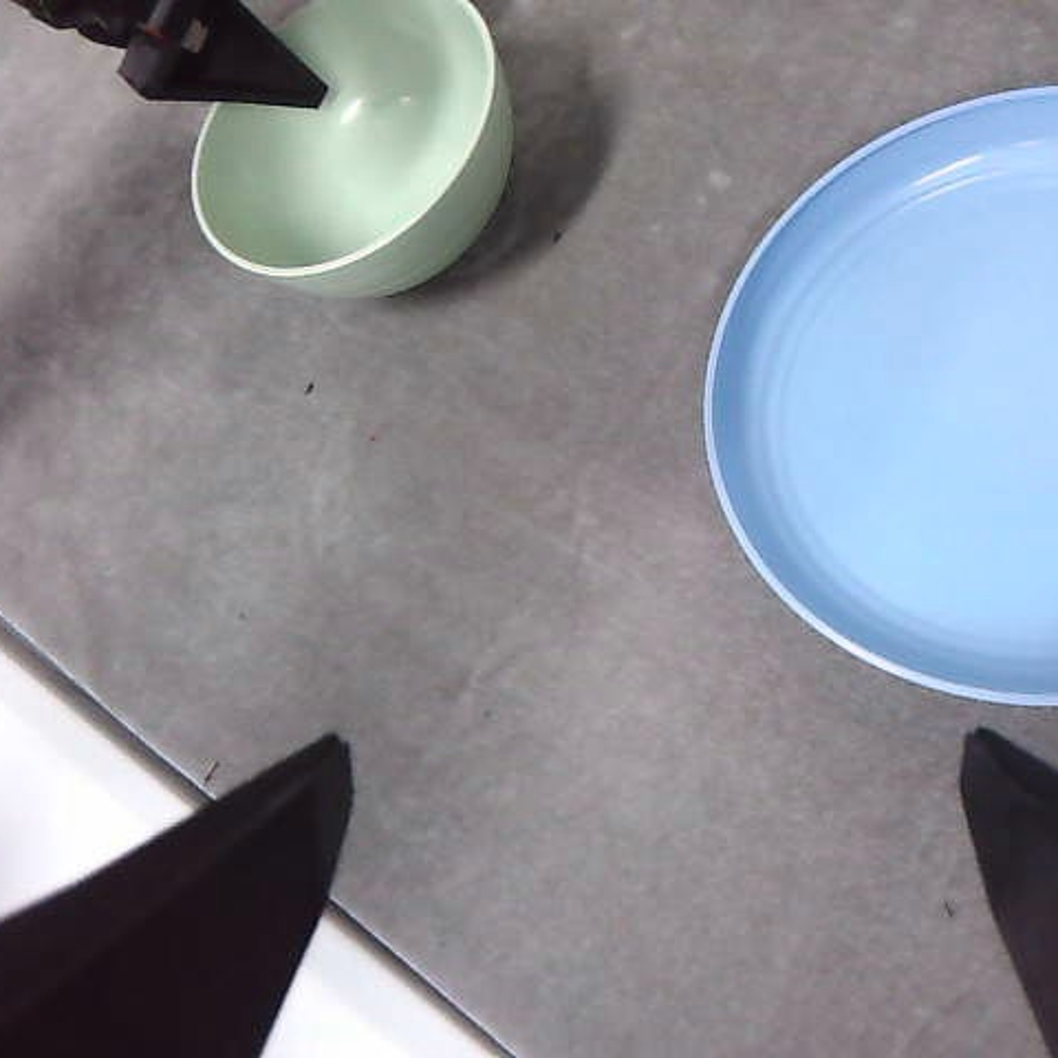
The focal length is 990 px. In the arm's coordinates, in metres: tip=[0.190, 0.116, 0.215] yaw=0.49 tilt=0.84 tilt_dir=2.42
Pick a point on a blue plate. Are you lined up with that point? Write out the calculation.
Blue plate: at (1023, 408)
Where the gripper would land if lowered straight down: (892, 871)
Offset right in the image ≈ 0.054 m
Offset up in the image ≈ 0.137 m
Image right, in the arm's axes = (cos(yaw), sin(yaw)) = (cos(0.49), sin(0.49)) = (0.882, 0.471)
Image up, in the arm's axes = (-sin(yaw), cos(yaw)) = (-0.471, 0.882)
Move = offset right × image right + offset up × image up = 0.054 × (0.882, 0.471) + 0.137 × (-0.471, 0.882) = (-0.017, 0.146) m
New position = tip + move = (0.190, 0.116) + (-0.017, 0.146) = (0.173, 0.262) m
Length of the move = √((-0.017)² + 0.146²) = 0.147 m
Lined up (within 0.02 m)? 0.147 ≥ 0.02, so no
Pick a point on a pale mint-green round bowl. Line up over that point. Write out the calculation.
Pale mint-green round bowl: at (358, 197)
Where the gripper would land if lowered straight down: (892, 871)
Offset right in the image ≈ -0.203 m
Offset up in the image ≈ 0.278 m
Image right, in the arm's axes = (cos(yaw), sin(yaw)) = (cos(0.49), sin(0.49)) = (0.882, 0.471)
Image up, in the arm's axes = (-sin(yaw), cos(yaw)) = (-0.471, 0.882)
Move = offset right × image right + offset up × image up = -0.203 × (0.882, 0.471) + 0.278 × (-0.471, 0.882) = (-0.310, 0.150) m
New position = tip + move = (0.190, 0.116) + (-0.310, 0.150) = (-0.120, 0.266) m
Length of the move = √((-0.310)² + 0.150²) = 0.344 m
Lined up before moving (within 0.02 m)? 0.344 ≥ 0.02, so no
